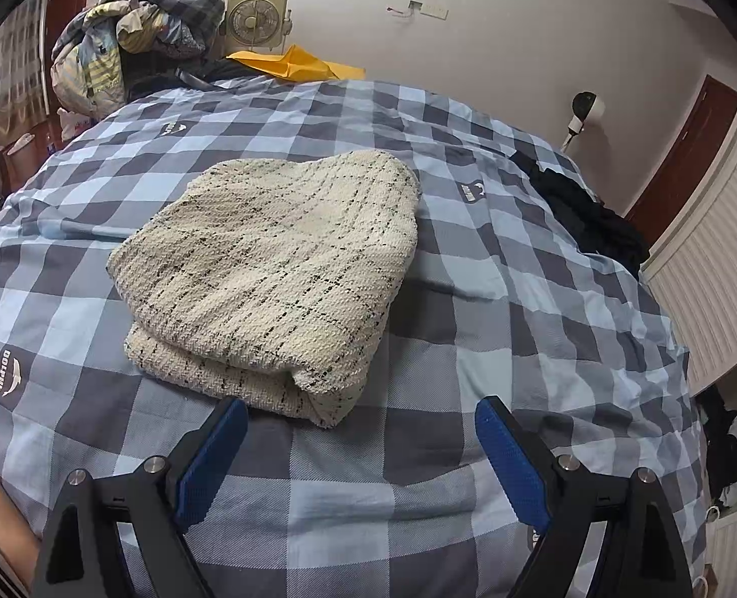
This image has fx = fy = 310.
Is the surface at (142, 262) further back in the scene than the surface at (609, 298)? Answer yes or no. no
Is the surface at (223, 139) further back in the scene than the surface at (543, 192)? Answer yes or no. no
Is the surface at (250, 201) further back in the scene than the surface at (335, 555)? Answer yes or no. yes
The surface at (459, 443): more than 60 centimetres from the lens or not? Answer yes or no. no
